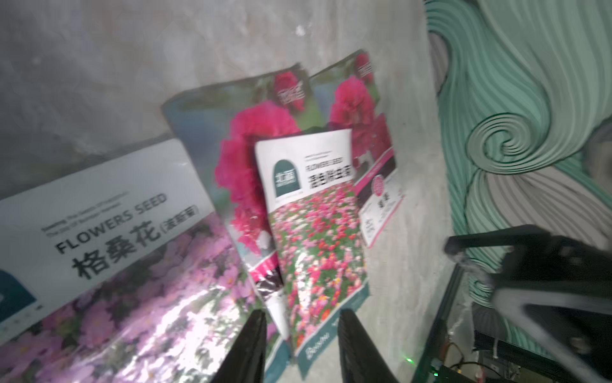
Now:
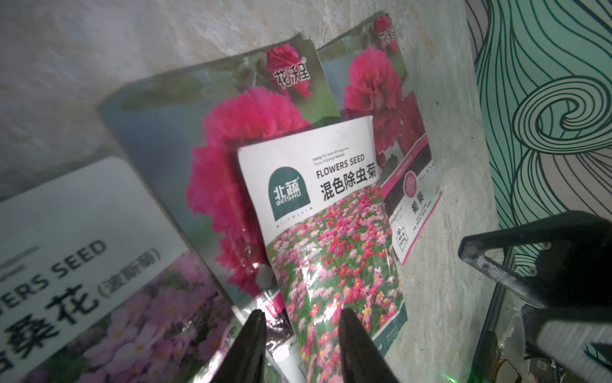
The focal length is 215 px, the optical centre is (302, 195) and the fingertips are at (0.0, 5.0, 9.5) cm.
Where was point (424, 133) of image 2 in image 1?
[391, 146]
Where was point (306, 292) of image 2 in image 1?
[294, 255]
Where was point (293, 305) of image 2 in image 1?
[284, 262]
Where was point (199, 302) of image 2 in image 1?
[220, 249]
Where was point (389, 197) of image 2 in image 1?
[361, 193]
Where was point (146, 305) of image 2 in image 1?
[188, 242]
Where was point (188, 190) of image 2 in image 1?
[216, 169]
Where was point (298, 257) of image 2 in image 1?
[289, 228]
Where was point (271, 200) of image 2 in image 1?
[273, 182]
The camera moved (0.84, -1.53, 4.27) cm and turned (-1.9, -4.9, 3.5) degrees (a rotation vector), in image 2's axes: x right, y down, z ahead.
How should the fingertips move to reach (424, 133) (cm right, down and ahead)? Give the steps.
Match in image 1: (391, 146)
Lens distortion: small
Corrected for the turn = (391, 146) rotated by (1.9, 4.9, -3.5) degrees = (411, 130)
Disparity in x = 411 - 424 = -13 px
Pixels from centre = 411 - 302 = 109 px
Depth = (focal length · move right - pixels from centre · move ahead) / disparity = (215 · 0.84 - 109 · 4.27) / (-13) = (180.6 - 465.43) / (-13) = -284.83 / (-13) = 21.9 cm
Right of the camera ≈ 12.6 cm
Down from the camera ≈ -5.9 cm
Offset = (right, down, depth) - fingertips = (12.6, -5.9, 21.9) - (0.0, 5.0, 9.5) = (12.6, -10.9, 12.4) cm
Between the fingers? no
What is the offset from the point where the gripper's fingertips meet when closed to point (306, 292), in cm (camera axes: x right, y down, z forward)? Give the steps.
Match in image 1: (294, 255)
Lens distortion: small
Corrected for the turn = (294, 255) rotated by (1.9, 4.9, -3.5) degrees = (316, 247)
Disparity in y = 247 - 292 = -45 px
Pixels from centre = 247 - 195 = 52 px
Depth = (focal length · move down - pixels from centre · move ahead) / disparity = (215 · (-1.53) - 52 · 4.27) / (-45) = (-328.95 - 222.04) / (-45) = -550.99 / (-45) = 12.2 cm
Right of the camera ≈ 0.3 cm
Down from the camera ≈ 5.1 cm
Offset = (right, down, depth) - fingertips = (0.3, 5.1, 12.2) - (0.0, 5.0, 9.5) = (0.3, 0.1, 2.7) cm
Between the fingers? no
